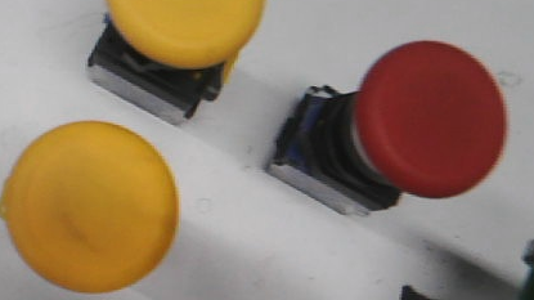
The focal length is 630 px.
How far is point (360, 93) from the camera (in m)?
0.15
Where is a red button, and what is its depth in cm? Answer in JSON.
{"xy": [430, 111], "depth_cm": 15.3}
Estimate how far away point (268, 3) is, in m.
0.23
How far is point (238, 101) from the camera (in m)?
0.22
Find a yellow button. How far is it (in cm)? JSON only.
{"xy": [89, 196], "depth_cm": 13.9}
